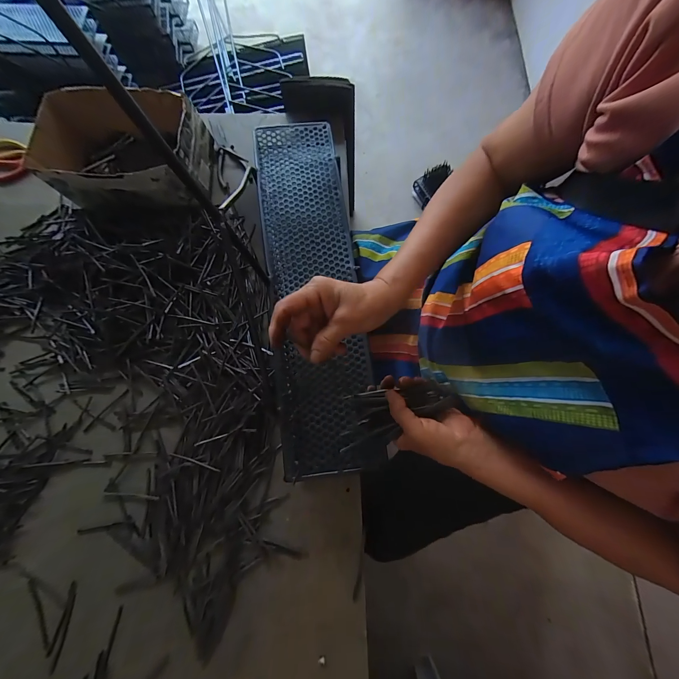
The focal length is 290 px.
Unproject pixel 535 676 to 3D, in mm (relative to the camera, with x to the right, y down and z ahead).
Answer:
(560, 963, 818)

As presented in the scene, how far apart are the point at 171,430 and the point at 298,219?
0.425 meters

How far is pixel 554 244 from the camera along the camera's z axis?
18.8cm

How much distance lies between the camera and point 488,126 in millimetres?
1344

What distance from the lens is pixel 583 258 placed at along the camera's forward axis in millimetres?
161

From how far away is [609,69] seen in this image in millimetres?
175

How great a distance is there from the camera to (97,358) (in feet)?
1.710

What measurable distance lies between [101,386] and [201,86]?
4.661 feet

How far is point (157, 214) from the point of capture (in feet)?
1.908

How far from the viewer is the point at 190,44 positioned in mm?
1483

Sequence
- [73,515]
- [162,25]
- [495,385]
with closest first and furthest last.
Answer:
1. [495,385]
2. [73,515]
3. [162,25]

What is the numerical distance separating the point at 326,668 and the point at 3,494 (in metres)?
0.579

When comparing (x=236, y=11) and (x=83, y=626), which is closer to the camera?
(x=83, y=626)

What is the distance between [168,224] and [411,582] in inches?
49.67

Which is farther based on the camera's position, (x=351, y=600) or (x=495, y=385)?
(x=351, y=600)

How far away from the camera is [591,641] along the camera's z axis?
2.727ft

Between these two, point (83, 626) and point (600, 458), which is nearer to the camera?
point (600, 458)

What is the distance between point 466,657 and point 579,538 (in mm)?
956

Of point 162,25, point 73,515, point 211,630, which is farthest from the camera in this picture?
point 162,25

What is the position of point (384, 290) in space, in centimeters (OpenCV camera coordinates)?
(4.6, -5.0, 29.1)

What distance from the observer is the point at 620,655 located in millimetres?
799

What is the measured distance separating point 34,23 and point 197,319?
1.471 metres

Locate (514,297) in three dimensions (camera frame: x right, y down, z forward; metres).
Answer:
(0.135, -0.032, 0.221)
